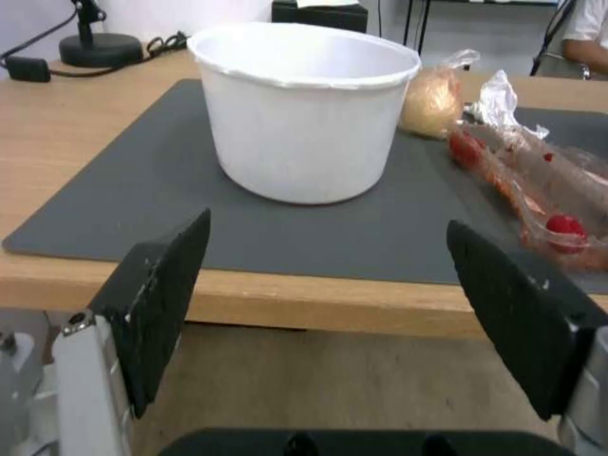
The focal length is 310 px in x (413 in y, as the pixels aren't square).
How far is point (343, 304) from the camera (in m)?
0.223
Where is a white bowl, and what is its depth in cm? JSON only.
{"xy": [304, 99], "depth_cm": 24.2}
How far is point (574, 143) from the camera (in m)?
0.463
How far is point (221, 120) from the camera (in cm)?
27.9
